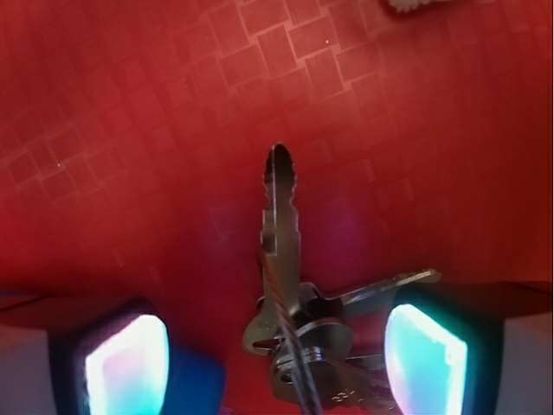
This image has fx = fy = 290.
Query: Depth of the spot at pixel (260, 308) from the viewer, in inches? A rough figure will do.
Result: 3
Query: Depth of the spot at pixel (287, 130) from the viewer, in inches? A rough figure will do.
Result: 3
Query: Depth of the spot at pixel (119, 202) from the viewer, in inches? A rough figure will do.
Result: 3
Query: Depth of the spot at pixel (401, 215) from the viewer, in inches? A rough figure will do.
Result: 3
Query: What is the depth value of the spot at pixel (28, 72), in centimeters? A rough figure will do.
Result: 6
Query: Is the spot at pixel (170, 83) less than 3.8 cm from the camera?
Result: no
